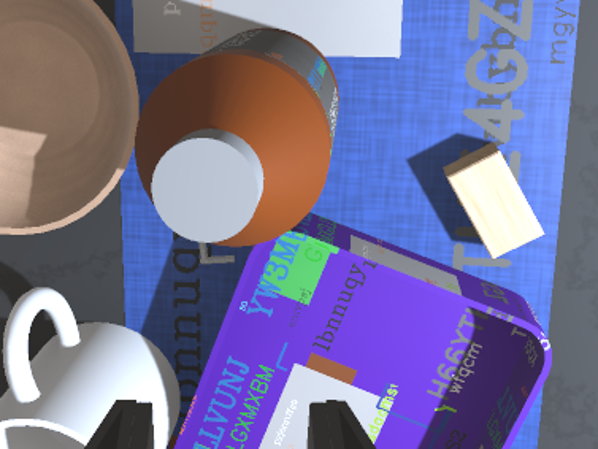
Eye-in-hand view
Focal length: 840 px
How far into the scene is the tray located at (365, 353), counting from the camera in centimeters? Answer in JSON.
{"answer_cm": 40.9}
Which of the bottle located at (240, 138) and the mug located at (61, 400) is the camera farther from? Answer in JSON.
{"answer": "mug"}
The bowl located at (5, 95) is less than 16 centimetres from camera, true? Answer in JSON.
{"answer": false}
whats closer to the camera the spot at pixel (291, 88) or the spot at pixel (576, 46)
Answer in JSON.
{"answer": "spot at pixel (291, 88)"}
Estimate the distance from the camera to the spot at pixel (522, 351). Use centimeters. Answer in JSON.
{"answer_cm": 40.2}
